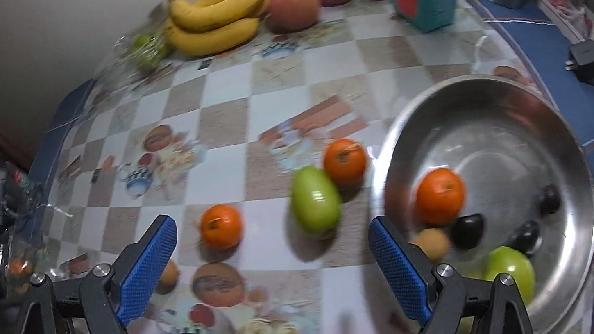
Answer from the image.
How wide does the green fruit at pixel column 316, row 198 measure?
about 0.034 m

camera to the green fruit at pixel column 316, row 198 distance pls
about 0.164 m

